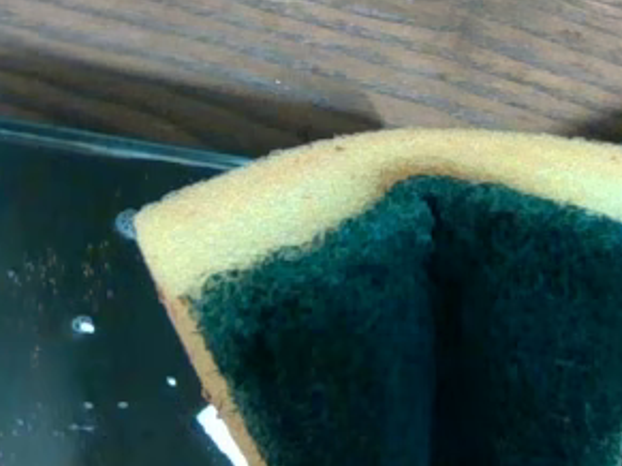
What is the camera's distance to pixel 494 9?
29.8 centimetres

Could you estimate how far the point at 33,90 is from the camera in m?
0.31

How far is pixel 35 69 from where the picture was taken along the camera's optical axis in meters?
0.31

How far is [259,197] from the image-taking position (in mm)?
70

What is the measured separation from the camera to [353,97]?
30.7 cm

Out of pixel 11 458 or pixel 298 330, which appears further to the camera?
pixel 11 458

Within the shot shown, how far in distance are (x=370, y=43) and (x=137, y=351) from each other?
169mm

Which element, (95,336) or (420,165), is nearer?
(420,165)

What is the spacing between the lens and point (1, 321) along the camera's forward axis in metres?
0.33

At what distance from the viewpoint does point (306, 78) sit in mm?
307

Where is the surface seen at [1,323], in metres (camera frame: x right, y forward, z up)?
(-0.130, 0.327, -0.040)

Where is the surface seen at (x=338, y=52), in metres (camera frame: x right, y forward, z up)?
(0.013, 0.305, 0.077)

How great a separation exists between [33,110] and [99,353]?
0.11 metres

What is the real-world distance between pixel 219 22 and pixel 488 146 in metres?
0.25

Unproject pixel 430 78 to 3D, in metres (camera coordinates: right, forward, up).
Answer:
(0.053, 0.304, 0.068)

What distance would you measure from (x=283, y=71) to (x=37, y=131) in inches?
4.03

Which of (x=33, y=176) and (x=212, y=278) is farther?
(x=33, y=176)

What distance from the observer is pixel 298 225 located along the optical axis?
2.58 inches

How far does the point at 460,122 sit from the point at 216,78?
0.346 feet

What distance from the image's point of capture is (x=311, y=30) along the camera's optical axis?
0.30 m
